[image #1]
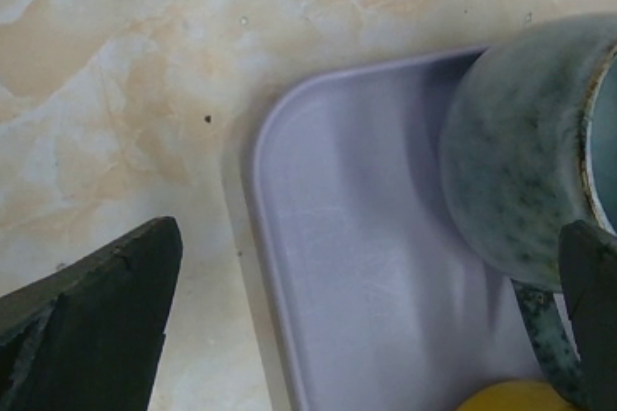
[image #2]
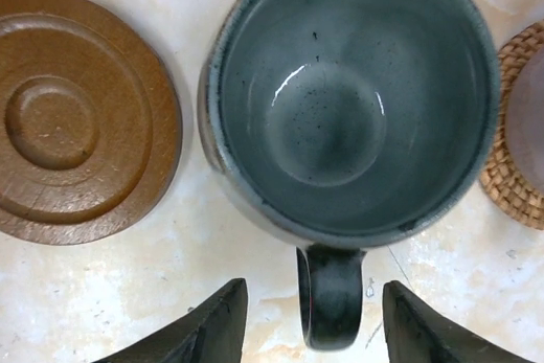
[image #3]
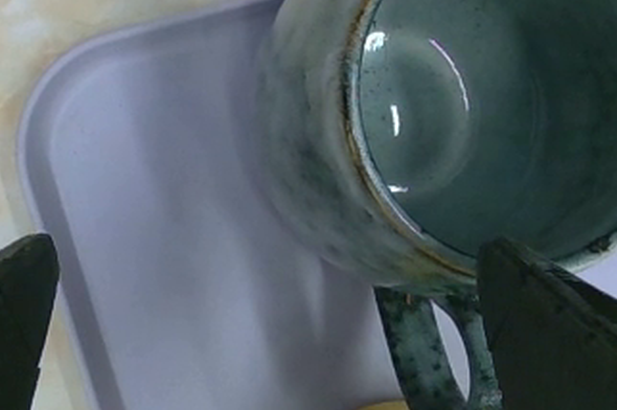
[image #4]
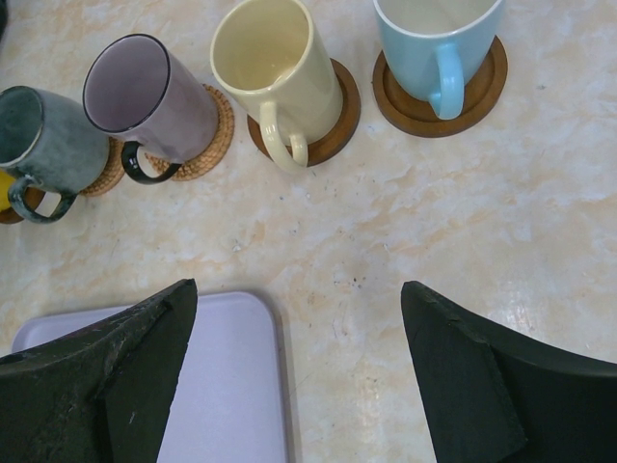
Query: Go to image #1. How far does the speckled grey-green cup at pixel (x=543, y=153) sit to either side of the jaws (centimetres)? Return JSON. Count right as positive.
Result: {"right_cm": 4.8}
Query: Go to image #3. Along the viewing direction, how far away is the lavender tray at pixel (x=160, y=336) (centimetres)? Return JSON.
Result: {"estimate_cm": 22.5}
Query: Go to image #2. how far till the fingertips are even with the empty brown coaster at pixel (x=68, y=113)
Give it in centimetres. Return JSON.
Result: {"estimate_cm": 7.9}
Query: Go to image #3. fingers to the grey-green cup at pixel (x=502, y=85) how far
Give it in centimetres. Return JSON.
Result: {"estimate_cm": 11.1}
